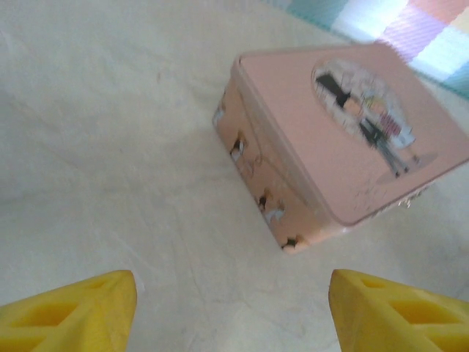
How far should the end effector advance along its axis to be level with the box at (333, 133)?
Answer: 17.5 centimetres.
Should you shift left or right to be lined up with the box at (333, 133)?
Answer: Right.
